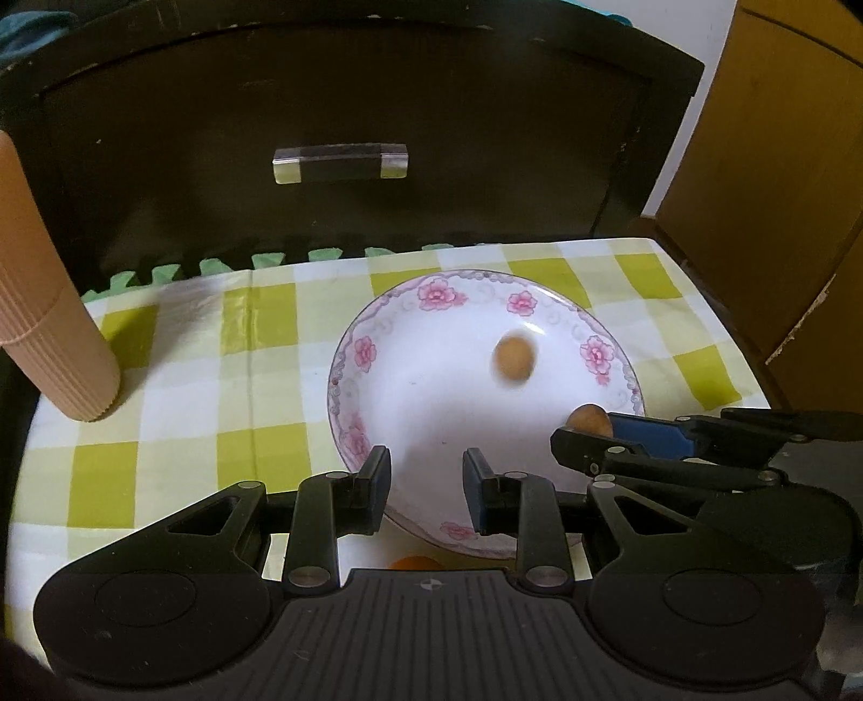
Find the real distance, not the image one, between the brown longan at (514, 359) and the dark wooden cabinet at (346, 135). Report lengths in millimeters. 188 mm
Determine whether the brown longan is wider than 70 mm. No
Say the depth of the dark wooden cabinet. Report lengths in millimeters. 236 mm
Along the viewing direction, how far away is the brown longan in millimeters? 254 mm
